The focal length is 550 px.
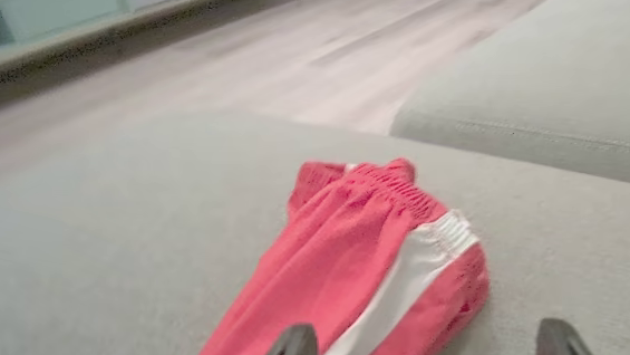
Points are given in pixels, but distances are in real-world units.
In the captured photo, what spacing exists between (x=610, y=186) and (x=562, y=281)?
139 mm

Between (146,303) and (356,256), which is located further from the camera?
(146,303)

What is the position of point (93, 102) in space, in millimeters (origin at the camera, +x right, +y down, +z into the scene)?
(-727, -234, 2090)

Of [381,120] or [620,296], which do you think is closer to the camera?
[620,296]

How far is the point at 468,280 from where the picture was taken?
0.248m

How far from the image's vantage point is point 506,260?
1.007ft

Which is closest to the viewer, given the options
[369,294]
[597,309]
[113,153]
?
[369,294]

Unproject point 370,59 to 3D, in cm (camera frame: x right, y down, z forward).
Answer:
(20.4, -40.7, 206.0)

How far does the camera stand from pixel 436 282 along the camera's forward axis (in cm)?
23.9

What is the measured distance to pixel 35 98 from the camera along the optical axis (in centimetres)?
223.1

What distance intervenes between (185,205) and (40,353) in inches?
6.03

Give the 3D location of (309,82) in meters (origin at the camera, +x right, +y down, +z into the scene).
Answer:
(-0.009, -0.302, 1.933)

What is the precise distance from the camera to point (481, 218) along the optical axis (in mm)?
356

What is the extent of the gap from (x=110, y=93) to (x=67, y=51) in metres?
0.619

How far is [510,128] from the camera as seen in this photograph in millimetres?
595

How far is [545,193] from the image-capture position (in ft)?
1.245

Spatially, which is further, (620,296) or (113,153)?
(113,153)

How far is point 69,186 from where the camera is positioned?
1.762 feet

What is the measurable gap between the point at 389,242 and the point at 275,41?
7.529ft

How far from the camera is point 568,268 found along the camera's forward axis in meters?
0.289

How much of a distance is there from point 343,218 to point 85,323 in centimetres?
18.4

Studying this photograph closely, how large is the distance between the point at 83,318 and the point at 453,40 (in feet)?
6.519

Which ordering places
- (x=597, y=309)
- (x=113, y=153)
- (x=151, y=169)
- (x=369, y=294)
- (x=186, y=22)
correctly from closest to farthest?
(x=369, y=294) < (x=597, y=309) < (x=151, y=169) < (x=113, y=153) < (x=186, y=22)
